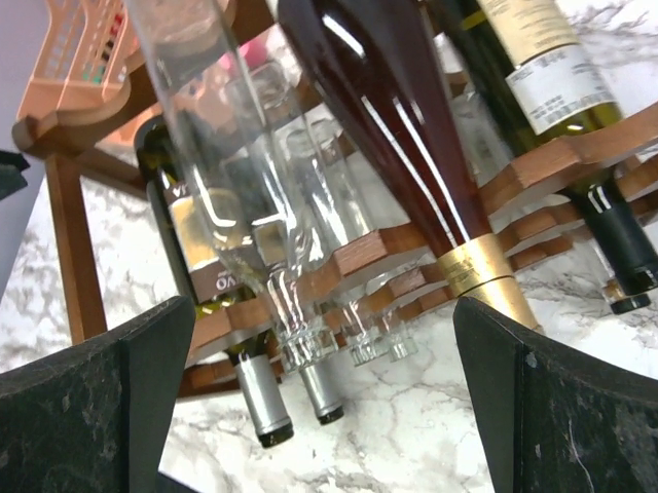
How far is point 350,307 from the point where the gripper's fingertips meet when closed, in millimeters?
191

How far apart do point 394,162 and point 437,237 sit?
4.1 cm

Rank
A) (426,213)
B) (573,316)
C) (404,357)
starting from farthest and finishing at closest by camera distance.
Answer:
(404,357) > (573,316) > (426,213)

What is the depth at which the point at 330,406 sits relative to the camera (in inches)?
17.42

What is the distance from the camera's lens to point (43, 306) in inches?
26.95

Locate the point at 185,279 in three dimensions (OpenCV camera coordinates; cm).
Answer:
(-11.6, 2.7, 36.3)

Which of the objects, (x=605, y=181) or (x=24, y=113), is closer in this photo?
(x=605, y=181)

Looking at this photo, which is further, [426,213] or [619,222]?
[619,222]

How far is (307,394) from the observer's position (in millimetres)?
495

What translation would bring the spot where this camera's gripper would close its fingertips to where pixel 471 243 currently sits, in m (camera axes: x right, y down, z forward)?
(0.065, -0.021, 0.049)

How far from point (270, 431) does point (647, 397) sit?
31.5 centimetres

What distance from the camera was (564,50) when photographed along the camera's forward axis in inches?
10.95

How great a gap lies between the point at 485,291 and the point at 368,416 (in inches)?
12.44

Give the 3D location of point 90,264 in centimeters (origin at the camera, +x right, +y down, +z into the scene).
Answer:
(-17.4, 1.3, 32.9)

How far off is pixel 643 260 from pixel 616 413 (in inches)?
10.26

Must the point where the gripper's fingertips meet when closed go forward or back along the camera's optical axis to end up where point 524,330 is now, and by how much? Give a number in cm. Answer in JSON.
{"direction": "back", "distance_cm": 4.2}

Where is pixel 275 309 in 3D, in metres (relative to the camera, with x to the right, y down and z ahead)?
(-0.028, 0.033, 0.236)

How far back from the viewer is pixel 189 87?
10.50 inches

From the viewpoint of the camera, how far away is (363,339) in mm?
338

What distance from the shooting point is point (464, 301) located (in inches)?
5.39

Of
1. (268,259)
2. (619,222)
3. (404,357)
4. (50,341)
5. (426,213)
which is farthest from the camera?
(50,341)

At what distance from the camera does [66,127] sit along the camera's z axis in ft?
1.131

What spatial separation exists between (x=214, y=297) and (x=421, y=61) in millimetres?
228

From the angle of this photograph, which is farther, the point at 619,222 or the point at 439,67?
the point at 619,222

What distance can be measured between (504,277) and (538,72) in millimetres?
165

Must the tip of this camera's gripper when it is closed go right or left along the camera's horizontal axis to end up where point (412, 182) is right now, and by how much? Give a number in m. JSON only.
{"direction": "right", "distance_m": 0.041}

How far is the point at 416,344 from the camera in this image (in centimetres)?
46.0
